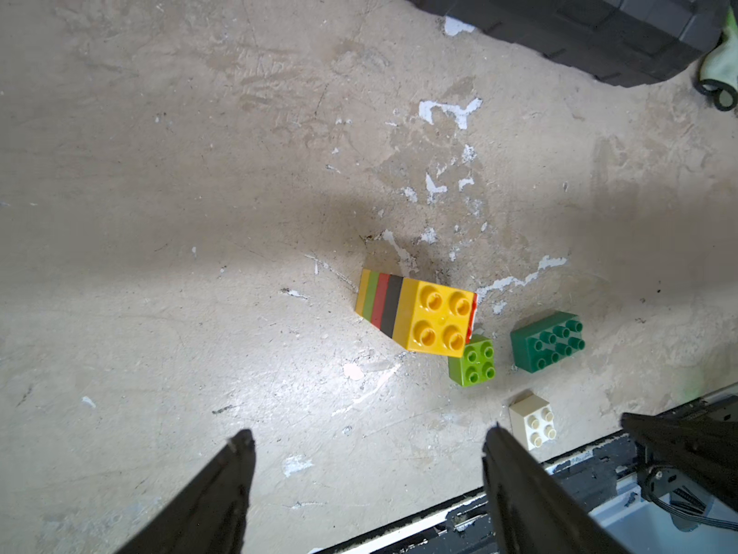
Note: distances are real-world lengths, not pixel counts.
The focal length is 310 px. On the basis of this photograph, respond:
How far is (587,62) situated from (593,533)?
330mm

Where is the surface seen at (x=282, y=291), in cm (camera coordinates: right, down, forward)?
(-6.1, 0.9, 22.0)

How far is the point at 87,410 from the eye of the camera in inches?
7.54

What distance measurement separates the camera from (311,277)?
225 millimetres

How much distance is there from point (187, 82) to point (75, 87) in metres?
0.057

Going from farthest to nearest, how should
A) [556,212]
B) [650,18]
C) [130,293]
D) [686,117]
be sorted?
[686,117] > [556,212] > [650,18] > [130,293]

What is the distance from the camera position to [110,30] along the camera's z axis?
181 millimetres

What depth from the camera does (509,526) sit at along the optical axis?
84mm

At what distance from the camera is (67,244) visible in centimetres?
18.3

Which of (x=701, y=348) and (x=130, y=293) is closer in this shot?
(x=130, y=293)

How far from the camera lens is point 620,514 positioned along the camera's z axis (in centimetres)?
34.0

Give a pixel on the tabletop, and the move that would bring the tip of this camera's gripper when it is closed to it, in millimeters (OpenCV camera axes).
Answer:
(129, 192), offset (-147, -97, 93)

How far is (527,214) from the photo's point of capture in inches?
11.04

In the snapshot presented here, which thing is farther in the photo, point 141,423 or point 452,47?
point 452,47

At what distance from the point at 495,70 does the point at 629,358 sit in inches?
12.51

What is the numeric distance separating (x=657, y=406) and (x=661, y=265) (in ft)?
0.512

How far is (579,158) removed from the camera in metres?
0.295

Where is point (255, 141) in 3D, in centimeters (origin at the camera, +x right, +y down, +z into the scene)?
(-7.6, -8.5, 20.8)
